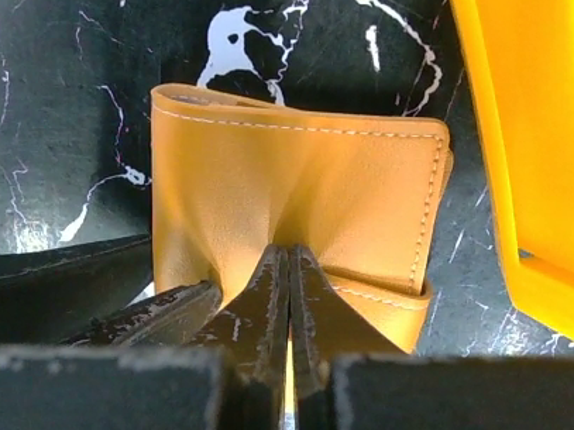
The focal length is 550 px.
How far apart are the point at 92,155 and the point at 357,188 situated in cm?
7.8

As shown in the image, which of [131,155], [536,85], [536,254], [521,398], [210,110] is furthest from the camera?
[131,155]

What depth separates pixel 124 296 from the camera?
16.7 cm

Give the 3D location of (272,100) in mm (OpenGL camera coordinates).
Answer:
(-4, 30, -142)

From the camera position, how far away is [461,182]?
146 mm

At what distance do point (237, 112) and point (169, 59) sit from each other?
0.023 meters

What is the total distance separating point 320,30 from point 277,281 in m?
0.060

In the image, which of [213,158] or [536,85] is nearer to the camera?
[536,85]

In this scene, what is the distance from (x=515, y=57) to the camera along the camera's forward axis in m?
0.091

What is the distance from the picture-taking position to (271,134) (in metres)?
0.137

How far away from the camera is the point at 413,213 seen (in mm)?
140

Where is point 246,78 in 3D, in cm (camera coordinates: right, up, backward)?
(-1.0, 3.5, -14.0)

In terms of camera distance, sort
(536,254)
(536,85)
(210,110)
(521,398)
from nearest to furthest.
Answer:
(521,398) → (536,85) → (536,254) → (210,110)

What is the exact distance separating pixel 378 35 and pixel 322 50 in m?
0.014

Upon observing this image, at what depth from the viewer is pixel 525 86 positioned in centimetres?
9.3

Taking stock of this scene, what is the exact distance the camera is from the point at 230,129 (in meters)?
0.138

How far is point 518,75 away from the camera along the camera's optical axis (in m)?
0.093

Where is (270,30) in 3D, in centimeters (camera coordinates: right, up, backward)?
(-0.4, 4.5, -13.2)

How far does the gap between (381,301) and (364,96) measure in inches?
2.21

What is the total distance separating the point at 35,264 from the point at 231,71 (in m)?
0.068

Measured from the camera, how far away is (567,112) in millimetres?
91

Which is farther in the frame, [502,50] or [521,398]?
[502,50]

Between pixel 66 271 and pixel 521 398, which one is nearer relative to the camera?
pixel 521 398
